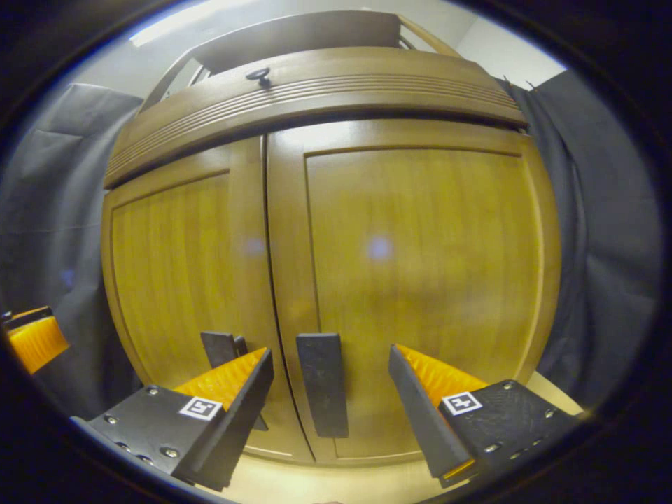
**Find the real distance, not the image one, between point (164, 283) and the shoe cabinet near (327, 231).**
18.4 cm

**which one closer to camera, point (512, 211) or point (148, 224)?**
point (512, 211)

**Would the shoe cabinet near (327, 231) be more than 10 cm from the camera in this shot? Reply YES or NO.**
YES

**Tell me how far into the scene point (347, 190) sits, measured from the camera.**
16.6 cm

